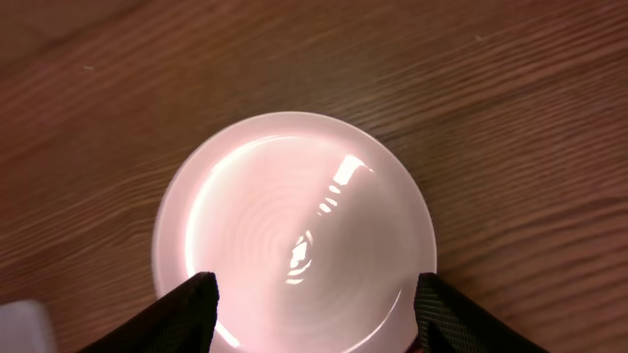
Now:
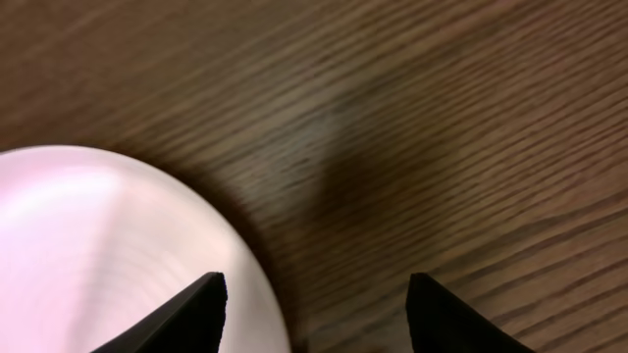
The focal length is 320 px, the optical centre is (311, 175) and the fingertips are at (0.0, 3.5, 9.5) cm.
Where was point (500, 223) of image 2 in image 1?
[578, 197]
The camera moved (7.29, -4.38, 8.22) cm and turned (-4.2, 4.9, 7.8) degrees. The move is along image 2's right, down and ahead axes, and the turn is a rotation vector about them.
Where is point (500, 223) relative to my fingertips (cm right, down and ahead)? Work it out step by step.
Same point in image 1: (578, 197)
Lens distortion: small
Corrected for the turn = (578, 197) rotated by (4.2, -4.9, -7.8) degrees = (534, 141)
Disparity in y = 141 - 223 = -82 px
Pixels from centre = 141 - 175 = -34 px
Depth = (focal length * move down - pixels from centre * move ahead) / disparity = (320 * (-4.38) - (-34) * 8.22) / (-82) = (-1401.6 - (-279.48)) / (-82) = -1122.12 / (-82) = 13.7 cm
Right of the camera = (x - centre x) * depth / focal length = (500 - 311) * 13.7 / 320 = 8.1 cm
Down from the camera = (y - centre y) * depth / focal length = (223 - 175) * 13.7 / 320 = 2.1 cm
From the fingertips = (right, down, depth) - fingertips = (8.1, 2.1, 13.7) - (0.0, 3.5, 9.5) = (8.1, -1.4, 4.2) cm
If I closed now, would that point be between the fingertips? no
